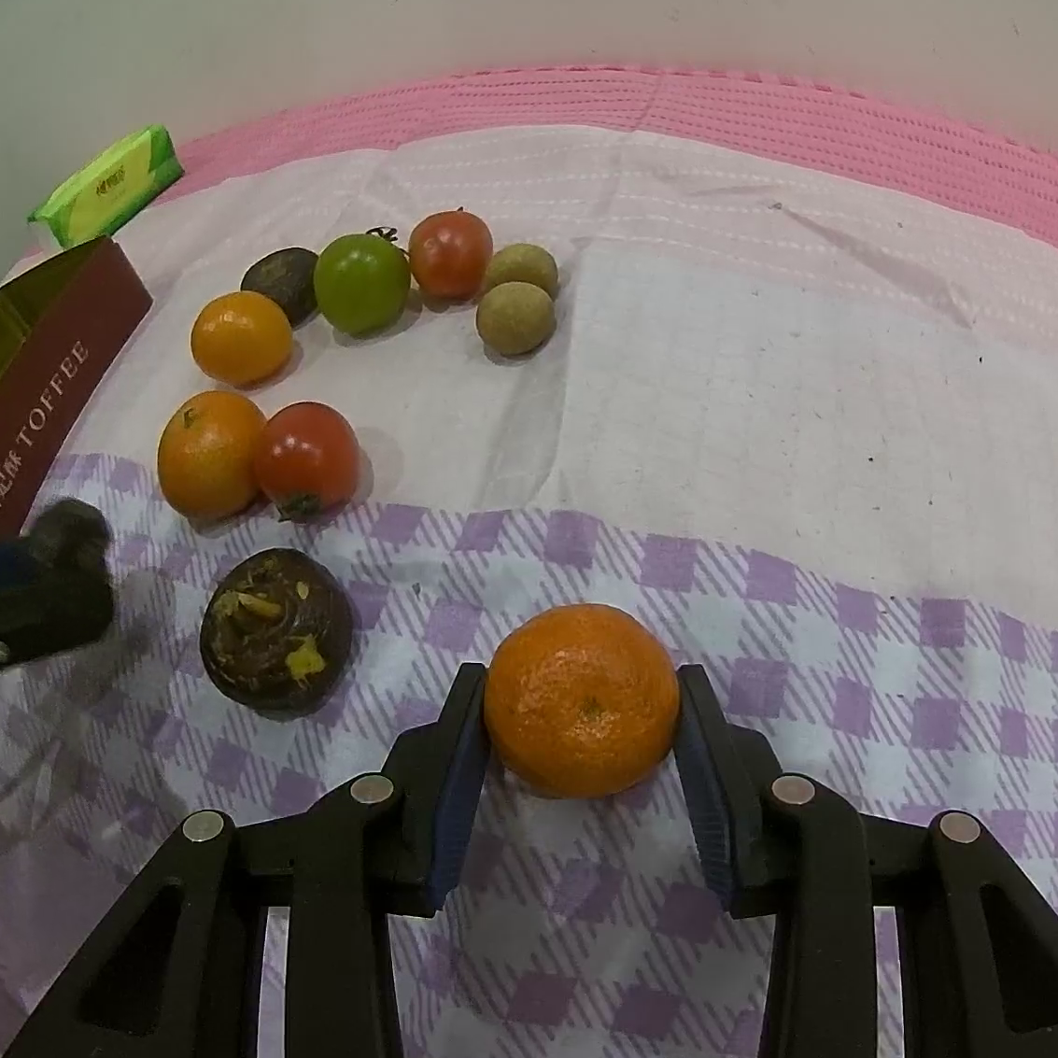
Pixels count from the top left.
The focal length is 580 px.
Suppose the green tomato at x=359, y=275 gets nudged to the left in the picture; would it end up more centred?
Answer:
No.
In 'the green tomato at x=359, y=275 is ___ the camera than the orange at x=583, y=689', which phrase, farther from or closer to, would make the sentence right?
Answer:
Farther from.
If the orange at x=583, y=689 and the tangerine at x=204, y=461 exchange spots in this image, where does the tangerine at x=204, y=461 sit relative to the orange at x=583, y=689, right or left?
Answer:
Right.
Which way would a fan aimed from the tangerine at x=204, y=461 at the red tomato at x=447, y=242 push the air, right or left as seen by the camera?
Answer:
Right.
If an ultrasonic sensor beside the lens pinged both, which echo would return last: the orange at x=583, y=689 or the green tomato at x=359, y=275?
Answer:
The green tomato.
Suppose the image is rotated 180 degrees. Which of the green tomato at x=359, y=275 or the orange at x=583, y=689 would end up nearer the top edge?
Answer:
The orange.
